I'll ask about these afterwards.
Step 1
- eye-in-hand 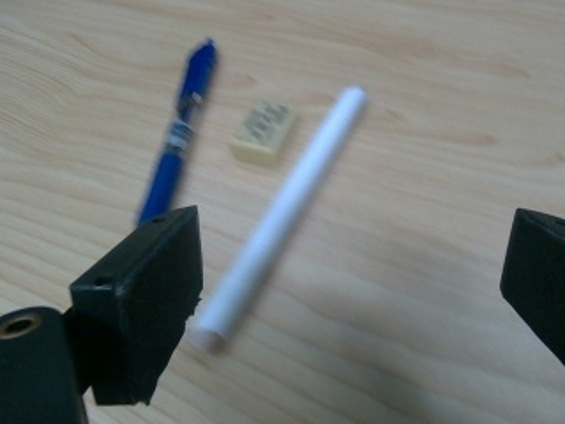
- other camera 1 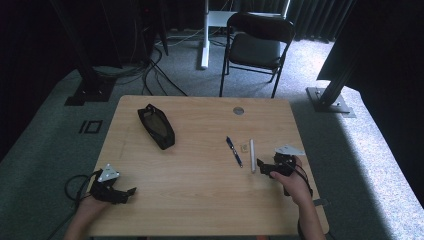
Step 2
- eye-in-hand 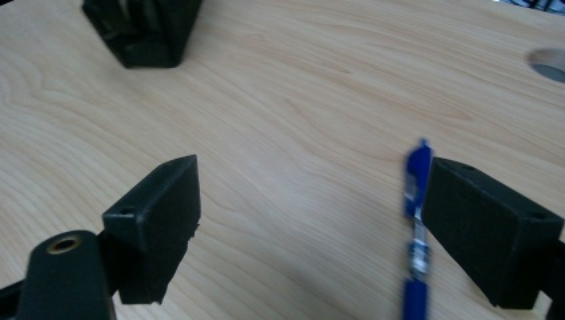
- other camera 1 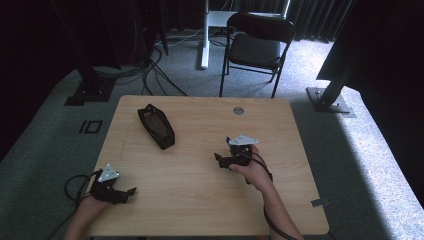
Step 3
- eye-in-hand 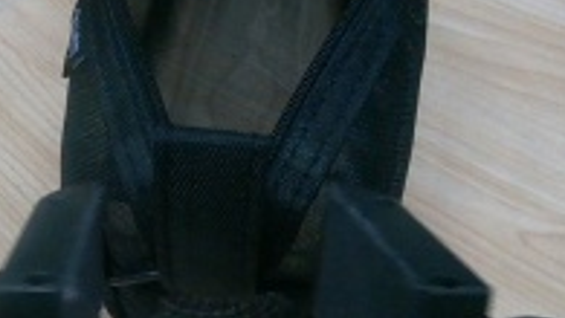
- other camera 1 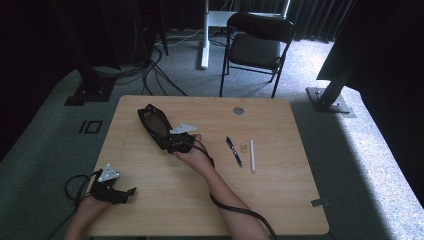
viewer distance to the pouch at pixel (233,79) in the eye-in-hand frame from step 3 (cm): 24
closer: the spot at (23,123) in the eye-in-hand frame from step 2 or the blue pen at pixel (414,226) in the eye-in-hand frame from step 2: blue pen at pixel (414,226) in the eye-in-hand frame from step 2
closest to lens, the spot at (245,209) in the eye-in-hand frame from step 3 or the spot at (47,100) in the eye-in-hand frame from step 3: spot at (245,209) in the eye-in-hand frame from step 3
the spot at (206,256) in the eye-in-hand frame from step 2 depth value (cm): 16
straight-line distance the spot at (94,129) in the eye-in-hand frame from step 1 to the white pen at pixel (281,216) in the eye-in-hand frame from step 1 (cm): 12
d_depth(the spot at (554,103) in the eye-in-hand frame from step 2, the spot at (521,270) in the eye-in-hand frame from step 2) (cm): 15
